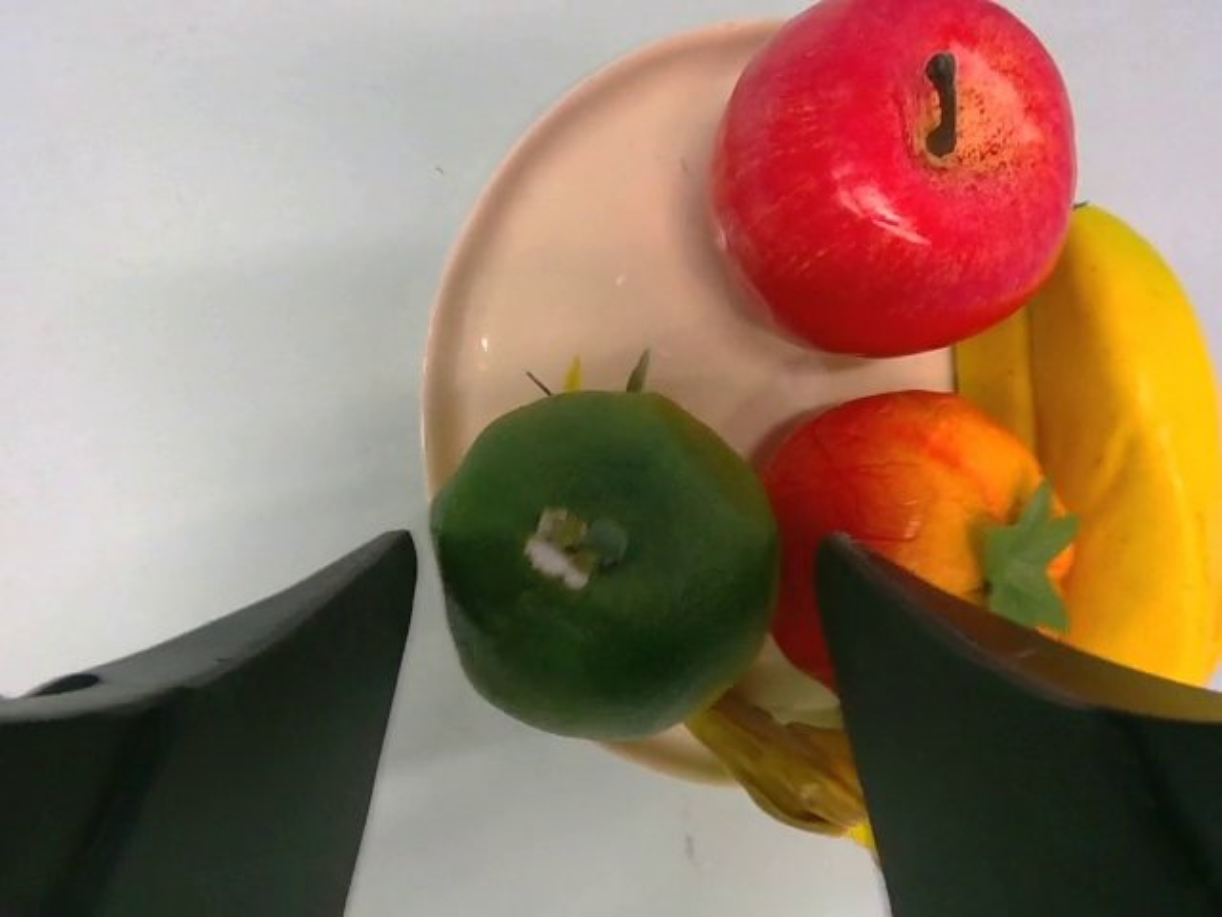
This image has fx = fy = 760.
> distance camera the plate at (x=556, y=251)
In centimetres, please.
approx. 20.4 centimetres
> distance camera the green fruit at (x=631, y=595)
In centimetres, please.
approx. 13.4 centimetres
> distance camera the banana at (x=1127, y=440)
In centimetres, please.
approx. 17.8 centimetres
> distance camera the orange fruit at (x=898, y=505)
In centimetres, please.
approx. 16.4 centimetres
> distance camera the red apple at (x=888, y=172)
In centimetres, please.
approx. 14.3 centimetres
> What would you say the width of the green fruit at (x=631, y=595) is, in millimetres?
approx. 68 millimetres
